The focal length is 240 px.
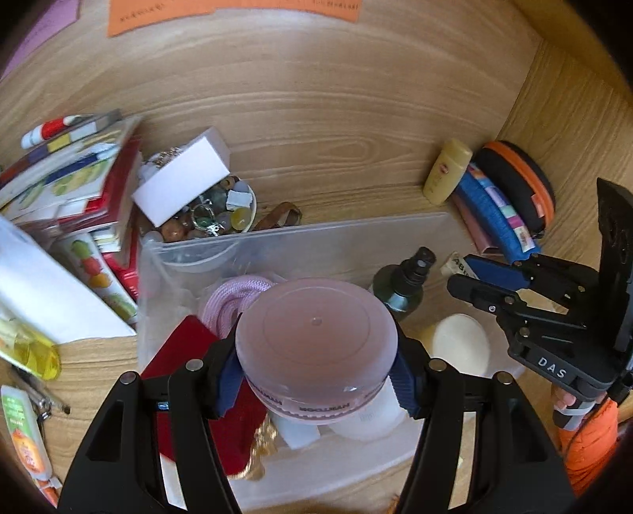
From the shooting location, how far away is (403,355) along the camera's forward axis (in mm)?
81

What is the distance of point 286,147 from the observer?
0.763 ft

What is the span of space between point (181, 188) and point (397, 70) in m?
0.23

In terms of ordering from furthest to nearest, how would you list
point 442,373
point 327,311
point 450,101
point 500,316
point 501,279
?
point 450,101 → point 501,279 → point 500,316 → point 327,311 → point 442,373

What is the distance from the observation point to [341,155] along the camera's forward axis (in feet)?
0.87

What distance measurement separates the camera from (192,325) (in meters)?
0.12

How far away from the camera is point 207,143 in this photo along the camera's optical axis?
134 millimetres

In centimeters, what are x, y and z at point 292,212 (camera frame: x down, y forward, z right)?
(-4.6, 25.2, -2.6)

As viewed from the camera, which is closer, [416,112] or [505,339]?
[505,339]

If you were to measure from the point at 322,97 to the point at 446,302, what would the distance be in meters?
0.24

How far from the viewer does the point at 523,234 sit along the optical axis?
24.2 cm

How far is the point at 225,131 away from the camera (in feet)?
0.63

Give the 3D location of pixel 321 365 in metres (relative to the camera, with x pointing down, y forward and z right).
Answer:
(0.034, 0.072, 0.002)

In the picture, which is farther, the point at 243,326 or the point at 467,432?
the point at 467,432

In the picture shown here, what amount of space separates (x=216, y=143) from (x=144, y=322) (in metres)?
0.13

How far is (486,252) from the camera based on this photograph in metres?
0.28

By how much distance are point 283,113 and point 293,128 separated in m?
0.02

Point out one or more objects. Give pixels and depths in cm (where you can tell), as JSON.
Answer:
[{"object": "white box", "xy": [182, 178], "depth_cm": 14.1}, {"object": "clear plastic bin", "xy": [356, 231]}, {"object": "red pouch", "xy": [186, 348], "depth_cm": 11.0}, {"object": "pink jar", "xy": [317, 340], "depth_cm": 8.0}]
